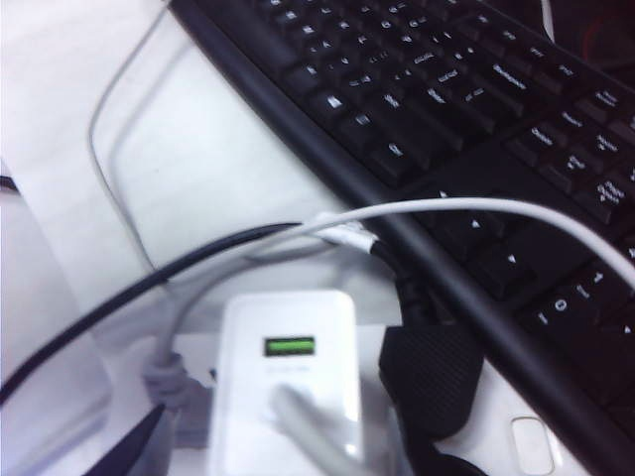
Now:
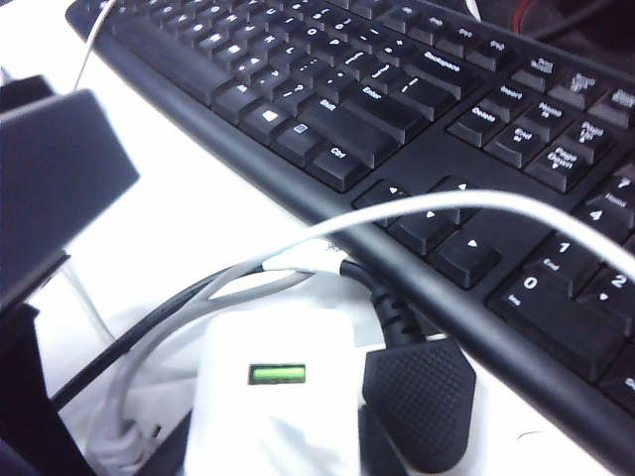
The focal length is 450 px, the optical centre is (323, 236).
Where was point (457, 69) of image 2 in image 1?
[523, 88]
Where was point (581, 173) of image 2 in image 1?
[626, 210]
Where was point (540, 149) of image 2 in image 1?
[590, 179]
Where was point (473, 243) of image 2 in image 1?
[513, 259]
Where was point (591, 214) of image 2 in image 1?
[629, 250]
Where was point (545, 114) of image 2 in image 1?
[601, 146]
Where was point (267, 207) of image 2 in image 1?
[315, 188]
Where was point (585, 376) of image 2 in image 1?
[596, 399]
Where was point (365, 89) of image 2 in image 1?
[430, 92]
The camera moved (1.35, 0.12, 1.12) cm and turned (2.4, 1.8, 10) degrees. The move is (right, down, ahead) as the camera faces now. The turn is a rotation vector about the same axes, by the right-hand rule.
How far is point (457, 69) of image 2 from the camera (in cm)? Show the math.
Match in image 1: (523, 88)
Lens distortion: small
Corrected for the turn = (523, 88) rotated by (-2.4, -1.8, -10) degrees = (477, 80)
Parallax in x = 477 − 457 = 20 px
Pixels from centre = 477 − 323 = 154 px
Depth = (focal length × move right − pixels from centre × move ahead) ÷ parallax = (450 × 1.35 − 154 × 1.12) ÷ 20 = (607.5 − 172.48) ÷ 20 = 435.02 ÷ 20 = 21.8 cm
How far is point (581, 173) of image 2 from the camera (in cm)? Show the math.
Match in image 1: (626, 210)
Lens distortion: small
Corrected for the turn = (626, 210) rotated by (-2.4, -1.8, -10) degrees = (598, 179)
Parallax in x = 598 − 581 = 17 px
Pixels from centre = 598 − 323 = 275 px
Depth = (focal length × move right − pixels from centre × move ahead) ÷ parallax = (450 × 1.35 − 275 × 1.12) ÷ 17 = (607.5 − 308) ÷ 17 = 299.5 ÷ 17 = 17.6 cm
